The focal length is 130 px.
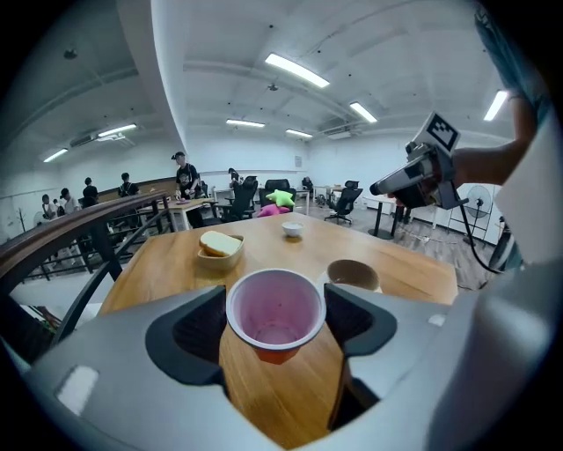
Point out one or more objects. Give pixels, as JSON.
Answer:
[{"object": "cup", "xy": [275, 304]}]

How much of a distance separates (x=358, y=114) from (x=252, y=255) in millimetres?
5870

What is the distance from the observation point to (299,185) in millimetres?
7212

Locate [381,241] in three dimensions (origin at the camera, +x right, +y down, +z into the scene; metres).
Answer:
(0.460, 0.080, 0.506)

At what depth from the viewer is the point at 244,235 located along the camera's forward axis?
627 millimetres

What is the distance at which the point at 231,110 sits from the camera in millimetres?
3414

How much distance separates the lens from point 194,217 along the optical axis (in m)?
2.44

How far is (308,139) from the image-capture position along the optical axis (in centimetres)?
651.3

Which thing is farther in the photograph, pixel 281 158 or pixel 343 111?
pixel 281 158

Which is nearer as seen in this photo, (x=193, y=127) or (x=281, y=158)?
(x=193, y=127)

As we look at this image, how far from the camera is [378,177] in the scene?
4156 mm

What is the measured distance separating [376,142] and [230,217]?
574.6 centimetres

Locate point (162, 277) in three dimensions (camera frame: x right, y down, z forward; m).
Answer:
(-0.352, 0.161, 0.308)

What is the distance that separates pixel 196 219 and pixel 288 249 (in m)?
2.62

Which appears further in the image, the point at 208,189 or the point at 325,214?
the point at 208,189

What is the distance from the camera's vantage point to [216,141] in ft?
14.95

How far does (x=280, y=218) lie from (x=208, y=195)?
5.10 m

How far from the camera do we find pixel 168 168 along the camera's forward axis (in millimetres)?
3925
